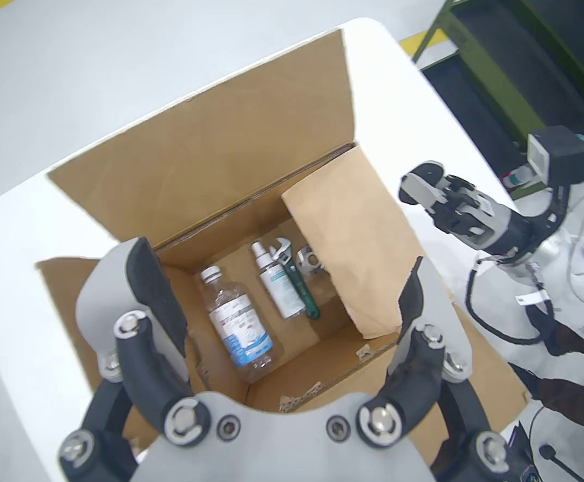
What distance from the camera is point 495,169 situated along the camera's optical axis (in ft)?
3.40

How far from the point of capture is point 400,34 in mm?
1328

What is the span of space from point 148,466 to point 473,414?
0.09 m

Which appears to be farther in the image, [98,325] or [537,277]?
[537,277]

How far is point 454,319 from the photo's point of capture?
91 mm

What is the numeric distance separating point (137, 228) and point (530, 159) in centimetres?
39.4

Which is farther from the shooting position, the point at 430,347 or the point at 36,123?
the point at 36,123

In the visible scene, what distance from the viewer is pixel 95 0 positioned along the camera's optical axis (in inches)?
49.97

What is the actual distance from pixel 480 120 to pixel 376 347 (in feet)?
4.12

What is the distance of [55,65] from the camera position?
116.7 cm

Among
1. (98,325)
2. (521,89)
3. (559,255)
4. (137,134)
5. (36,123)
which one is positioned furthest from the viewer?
(36,123)

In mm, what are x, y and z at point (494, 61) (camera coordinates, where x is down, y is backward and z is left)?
(-575, -796, -650)

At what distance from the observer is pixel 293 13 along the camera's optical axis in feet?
4.37

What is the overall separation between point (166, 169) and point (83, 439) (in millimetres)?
200

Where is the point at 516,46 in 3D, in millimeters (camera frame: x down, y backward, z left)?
(-664, -830, -767)

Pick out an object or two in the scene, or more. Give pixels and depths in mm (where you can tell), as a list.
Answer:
- spray (274,285): 419 mm
- box (208,137)
- bottle (239,325): 372 mm
- wrench (301,286): 432 mm

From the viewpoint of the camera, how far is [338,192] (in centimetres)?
32.0

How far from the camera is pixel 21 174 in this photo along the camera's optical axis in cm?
104.0
